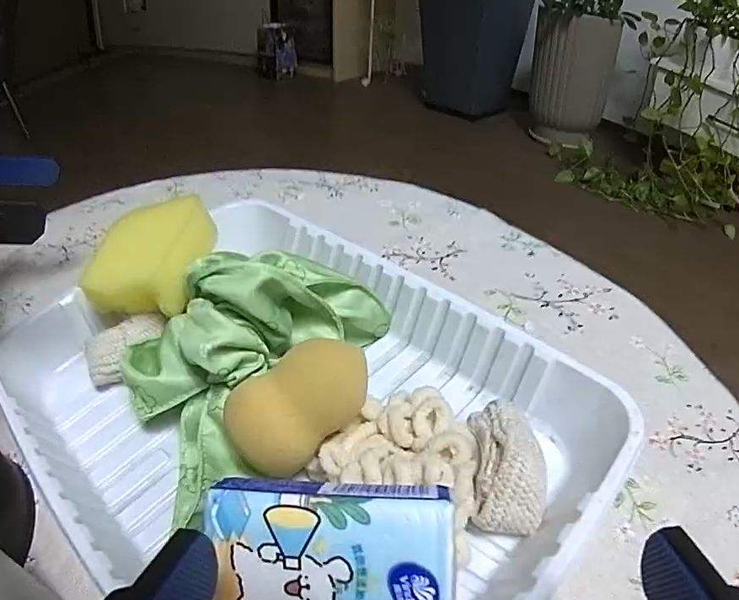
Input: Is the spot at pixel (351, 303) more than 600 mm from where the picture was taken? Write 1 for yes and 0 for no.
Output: 0
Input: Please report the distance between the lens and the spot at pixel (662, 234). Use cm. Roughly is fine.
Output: 123 cm
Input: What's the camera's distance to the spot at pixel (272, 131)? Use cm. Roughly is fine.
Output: 181 cm
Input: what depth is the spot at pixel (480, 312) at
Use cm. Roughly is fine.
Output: 24 cm
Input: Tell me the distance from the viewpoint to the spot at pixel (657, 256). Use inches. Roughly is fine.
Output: 45 in
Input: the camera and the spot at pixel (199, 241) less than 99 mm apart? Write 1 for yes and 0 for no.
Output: 0
